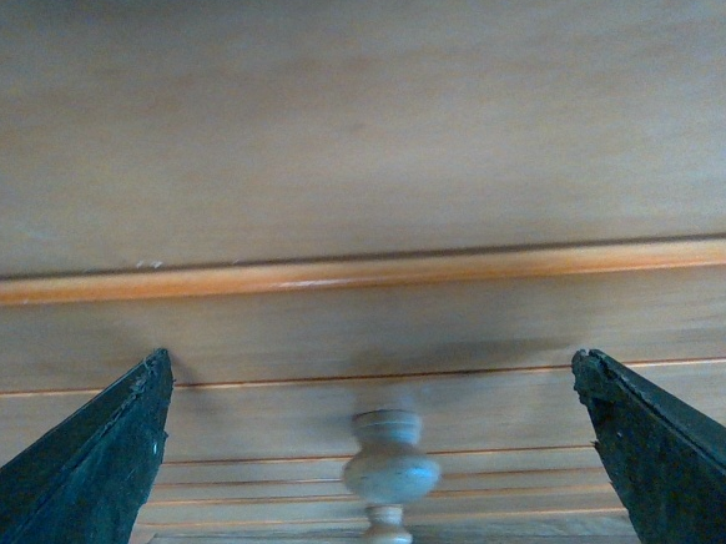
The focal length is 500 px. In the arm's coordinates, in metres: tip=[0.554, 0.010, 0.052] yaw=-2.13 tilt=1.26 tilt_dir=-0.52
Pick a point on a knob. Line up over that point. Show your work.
Knob: at (389, 469)
Spot straight below the gripper: (366, 361)
Error right in the picture ≈ 0.003 m
Error up in the picture ≈ -0.007 m
Picture right, in the arm's axes = (cos(yaw), sin(yaw)) = (cos(-2.13), sin(-2.13)) = (-0.531, -0.848)
Picture up, in the arm's axes = (-sin(yaw), cos(yaw)) = (0.848, -0.531)
Move = error right * picture right + error up * picture up = 0.003 * (-0.531, -0.848) + (-0.007) * (0.848, -0.531) = (-0.008, 0.001) m
Target = tip + move = (0.554, 0.010) + (-0.008, 0.001) = (0.546, 0.011) m
Length of the move = sqrt((-0.008)^2 + 0.001^2) = 0.008 m
Lined up before moving (within 0.02 m)? 0.008 < 0.02, so yes
